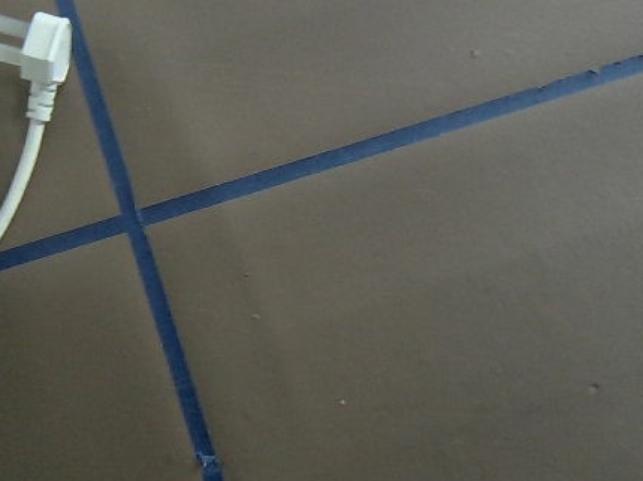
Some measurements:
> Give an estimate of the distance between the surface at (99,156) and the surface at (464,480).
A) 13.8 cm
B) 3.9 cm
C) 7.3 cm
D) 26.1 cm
D)
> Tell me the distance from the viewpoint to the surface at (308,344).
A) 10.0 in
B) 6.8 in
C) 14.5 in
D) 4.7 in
C)
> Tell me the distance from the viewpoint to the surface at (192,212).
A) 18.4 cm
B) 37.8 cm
B)
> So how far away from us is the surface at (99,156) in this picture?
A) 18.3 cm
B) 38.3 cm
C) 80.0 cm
B)
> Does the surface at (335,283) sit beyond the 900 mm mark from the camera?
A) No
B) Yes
A)
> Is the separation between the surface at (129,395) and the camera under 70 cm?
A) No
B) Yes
B)
